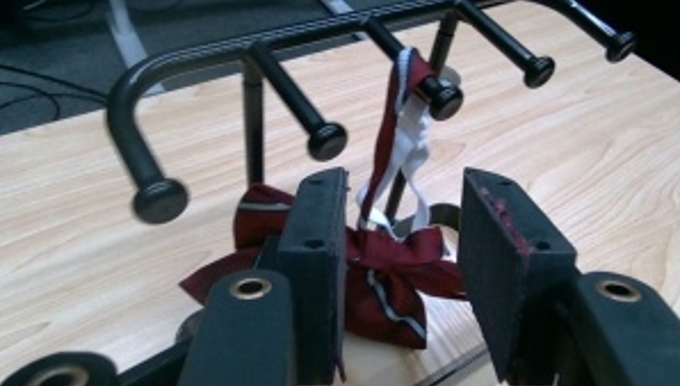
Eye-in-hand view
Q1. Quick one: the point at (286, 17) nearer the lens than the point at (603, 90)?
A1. No

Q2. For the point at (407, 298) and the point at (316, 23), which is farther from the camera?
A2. The point at (407, 298)

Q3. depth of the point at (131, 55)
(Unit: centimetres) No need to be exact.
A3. About 147cm

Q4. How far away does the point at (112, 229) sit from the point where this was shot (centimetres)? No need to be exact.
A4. About 34cm

